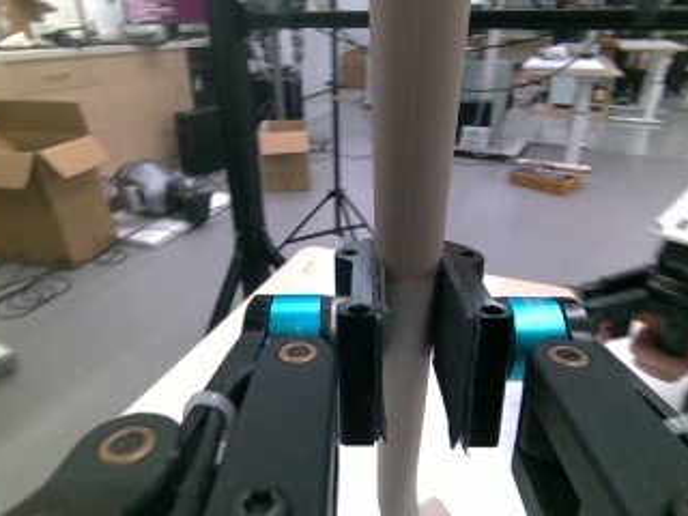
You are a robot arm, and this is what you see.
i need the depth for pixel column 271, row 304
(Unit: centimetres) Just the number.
8.7
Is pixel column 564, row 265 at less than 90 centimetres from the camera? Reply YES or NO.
NO
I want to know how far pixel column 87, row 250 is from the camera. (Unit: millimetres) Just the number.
2141
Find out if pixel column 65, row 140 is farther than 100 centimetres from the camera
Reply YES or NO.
YES
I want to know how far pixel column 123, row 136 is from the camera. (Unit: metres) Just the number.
2.927
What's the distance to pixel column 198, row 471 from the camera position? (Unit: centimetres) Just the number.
5.5
